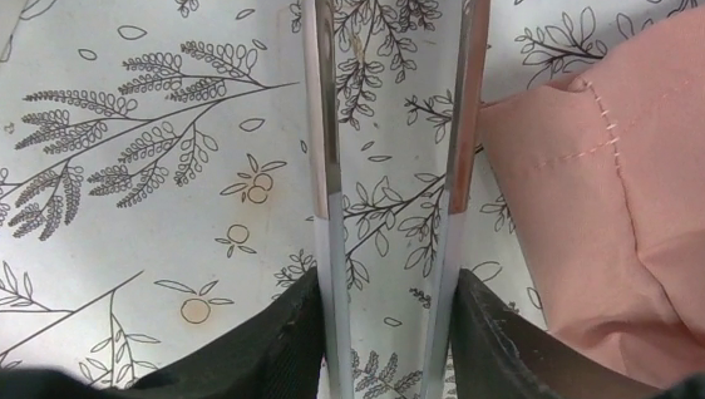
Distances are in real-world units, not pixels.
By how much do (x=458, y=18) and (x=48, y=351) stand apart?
0.152 meters

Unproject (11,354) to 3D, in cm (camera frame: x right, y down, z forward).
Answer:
(-10.2, 4.7, 16.9)

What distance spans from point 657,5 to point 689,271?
0.221ft

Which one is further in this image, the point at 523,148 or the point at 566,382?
the point at 523,148

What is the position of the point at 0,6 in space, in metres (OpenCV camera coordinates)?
(-0.083, -0.045, 0.135)

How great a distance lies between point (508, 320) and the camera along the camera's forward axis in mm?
101

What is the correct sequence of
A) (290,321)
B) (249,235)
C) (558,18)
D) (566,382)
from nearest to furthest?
(566,382), (290,321), (558,18), (249,235)

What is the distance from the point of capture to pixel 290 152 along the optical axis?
14.6 cm

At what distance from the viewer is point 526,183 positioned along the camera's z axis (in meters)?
0.138

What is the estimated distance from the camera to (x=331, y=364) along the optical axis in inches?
6.02

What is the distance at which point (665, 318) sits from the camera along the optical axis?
0.139 m

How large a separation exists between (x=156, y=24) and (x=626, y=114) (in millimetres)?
118

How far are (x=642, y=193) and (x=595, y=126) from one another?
0.069ft

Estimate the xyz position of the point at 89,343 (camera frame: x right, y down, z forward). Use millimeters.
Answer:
(-78, 43, 165)

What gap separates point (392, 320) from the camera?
155 millimetres

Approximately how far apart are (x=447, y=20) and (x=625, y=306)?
8.9 centimetres

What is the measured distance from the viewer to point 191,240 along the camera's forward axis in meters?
0.154

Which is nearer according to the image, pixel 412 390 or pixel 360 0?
pixel 360 0

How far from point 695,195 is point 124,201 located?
0.149m

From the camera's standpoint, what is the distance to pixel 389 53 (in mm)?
137

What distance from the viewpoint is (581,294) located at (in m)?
0.143

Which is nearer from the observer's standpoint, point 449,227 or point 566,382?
point 566,382

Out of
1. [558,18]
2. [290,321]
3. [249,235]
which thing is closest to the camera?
[290,321]
